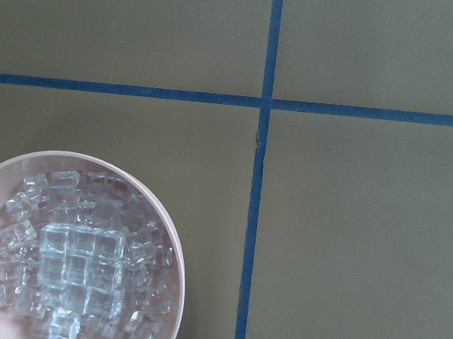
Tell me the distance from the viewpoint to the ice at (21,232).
It's 329mm away.
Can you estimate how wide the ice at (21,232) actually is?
I'd estimate 19mm.
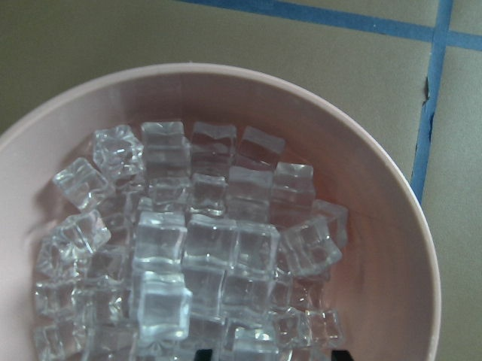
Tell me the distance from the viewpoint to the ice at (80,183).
It's 169mm away.
